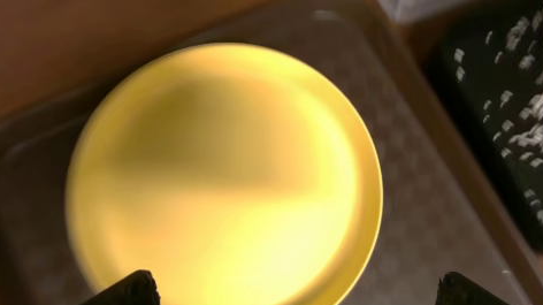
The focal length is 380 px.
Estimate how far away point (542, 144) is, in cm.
28.7
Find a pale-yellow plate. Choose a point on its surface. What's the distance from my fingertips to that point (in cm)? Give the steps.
Where the fingertips would meet: pixel (289, 294), depth ≈ 9.5 cm
Pale-yellow plate: pixel (228, 184), depth ≈ 24.3 cm
Ahead = object depth - fingertip depth = 24.3 - 9.5 = 14.8 cm
Right of the fingertips ≈ -4.1 cm
Down from the fingertips ≈ -1.9 cm
Straight-line distance = √(ahead² + right² + down²) = √(14.8² + (-4.1)² + (-1.9)²) = 15.5 cm
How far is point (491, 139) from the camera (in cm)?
24.5
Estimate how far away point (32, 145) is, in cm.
23.4
